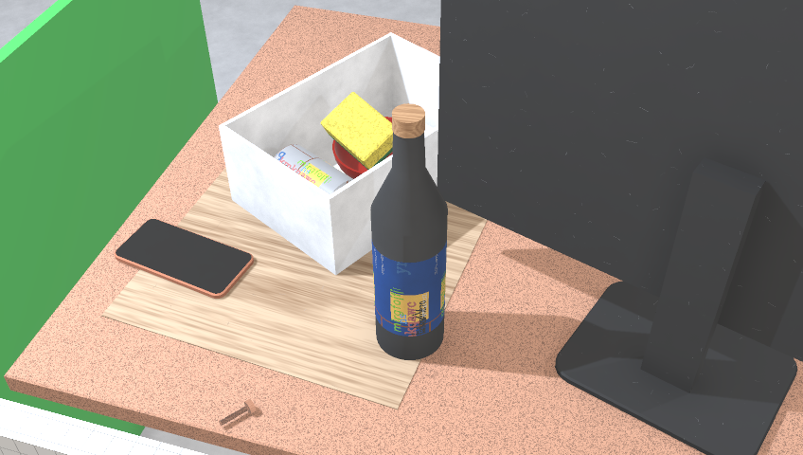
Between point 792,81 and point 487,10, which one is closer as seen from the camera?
point 792,81

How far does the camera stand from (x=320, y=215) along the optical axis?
103.5 centimetres

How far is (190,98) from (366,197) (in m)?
0.740

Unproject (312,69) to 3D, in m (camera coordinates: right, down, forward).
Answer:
(-0.140, -0.247, 1.415)

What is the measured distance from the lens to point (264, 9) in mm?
2933

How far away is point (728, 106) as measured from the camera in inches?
29.71

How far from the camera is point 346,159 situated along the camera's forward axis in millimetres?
1214

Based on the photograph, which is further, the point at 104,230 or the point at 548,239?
the point at 104,230

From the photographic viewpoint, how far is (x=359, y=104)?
1.171 m

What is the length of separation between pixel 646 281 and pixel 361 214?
335 millimetres

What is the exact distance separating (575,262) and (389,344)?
0.266 meters

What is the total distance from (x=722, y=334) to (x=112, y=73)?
97.1 cm

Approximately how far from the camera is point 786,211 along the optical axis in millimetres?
779

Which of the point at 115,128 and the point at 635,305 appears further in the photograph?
the point at 115,128

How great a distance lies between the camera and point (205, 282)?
1.065 metres

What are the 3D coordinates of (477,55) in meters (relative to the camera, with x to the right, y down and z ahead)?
(0.075, -0.168, 0.886)

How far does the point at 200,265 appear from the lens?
1086 millimetres

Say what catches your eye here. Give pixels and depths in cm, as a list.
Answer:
- sponge (360,130): 115.3 cm
- phone (185,258): 109.5 cm
